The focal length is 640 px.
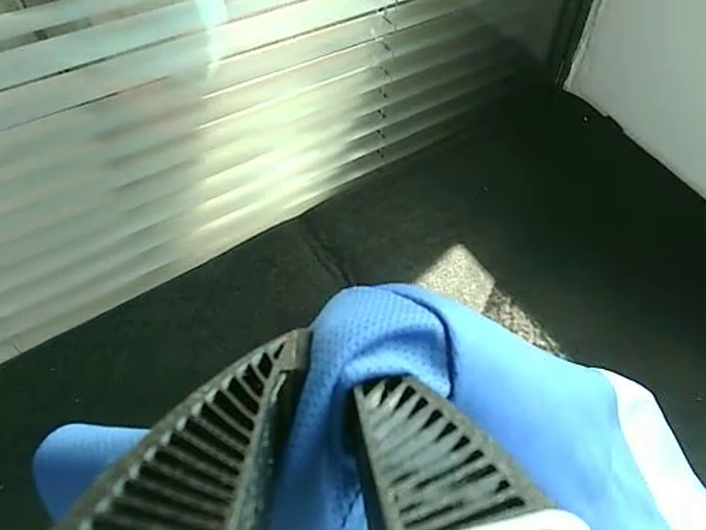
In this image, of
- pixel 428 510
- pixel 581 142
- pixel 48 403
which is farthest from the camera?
pixel 581 142

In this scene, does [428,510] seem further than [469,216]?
No

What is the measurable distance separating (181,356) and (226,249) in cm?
11.0

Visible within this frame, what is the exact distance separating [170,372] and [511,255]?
11.54 inches

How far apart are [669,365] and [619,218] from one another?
0.16m

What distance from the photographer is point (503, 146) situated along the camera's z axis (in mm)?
646

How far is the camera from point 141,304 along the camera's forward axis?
52.6 cm

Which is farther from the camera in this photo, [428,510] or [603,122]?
[603,122]

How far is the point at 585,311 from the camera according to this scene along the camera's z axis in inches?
19.83

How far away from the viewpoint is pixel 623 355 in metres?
0.47

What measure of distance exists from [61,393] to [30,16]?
0.26m

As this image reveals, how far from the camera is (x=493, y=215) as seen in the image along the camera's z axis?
1.900 ft

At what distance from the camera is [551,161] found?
63.0cm

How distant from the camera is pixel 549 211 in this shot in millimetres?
582

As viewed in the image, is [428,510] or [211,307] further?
[211,307]

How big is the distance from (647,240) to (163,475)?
1.784ft

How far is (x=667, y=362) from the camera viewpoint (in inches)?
18.46

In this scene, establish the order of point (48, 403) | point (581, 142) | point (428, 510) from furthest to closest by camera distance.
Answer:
point (581, 142), point (48, 403), point (428, 510)

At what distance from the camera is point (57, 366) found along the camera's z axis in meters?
0.49

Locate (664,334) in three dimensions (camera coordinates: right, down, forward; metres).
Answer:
(0.238, 0.053, 0.486)

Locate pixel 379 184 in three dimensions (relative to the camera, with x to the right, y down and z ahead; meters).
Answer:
(0.025, -0.077, 0.610)

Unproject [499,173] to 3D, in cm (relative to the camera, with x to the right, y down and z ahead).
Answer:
(14.2, -8.9, 61.9)

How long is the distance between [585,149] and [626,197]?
0.07m
